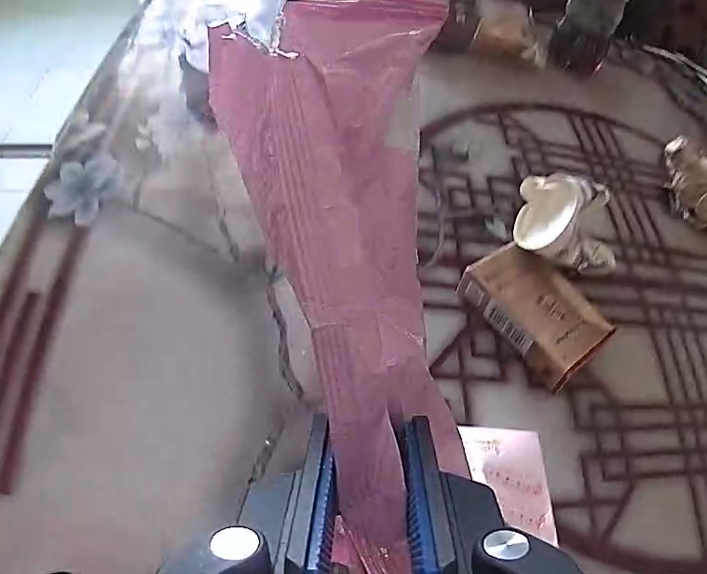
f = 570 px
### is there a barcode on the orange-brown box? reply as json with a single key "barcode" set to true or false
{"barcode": true}

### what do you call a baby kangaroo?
a joey

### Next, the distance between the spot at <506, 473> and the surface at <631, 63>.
It's about 58.6 centimeters.

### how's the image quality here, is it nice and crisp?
it's a bit soft and blurry, with bright glare toward the upper left.

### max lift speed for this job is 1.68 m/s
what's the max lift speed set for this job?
1.68 m/s

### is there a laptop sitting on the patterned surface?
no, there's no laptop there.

